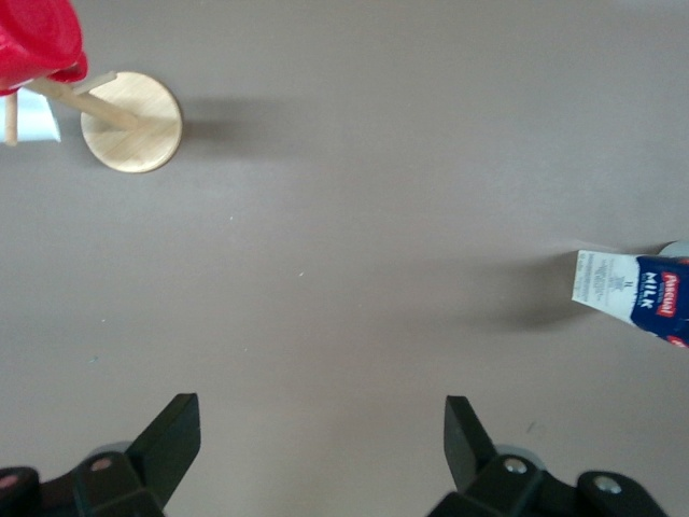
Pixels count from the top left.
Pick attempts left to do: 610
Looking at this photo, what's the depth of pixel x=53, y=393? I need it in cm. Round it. around 58 centimeters
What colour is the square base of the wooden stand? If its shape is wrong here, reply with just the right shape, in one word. Round
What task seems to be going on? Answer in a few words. Robot handling tabletop kitchen items
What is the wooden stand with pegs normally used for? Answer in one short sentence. It is used for hanging mugs or cups.
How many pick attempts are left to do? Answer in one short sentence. There are 610 pick attempts left to do.
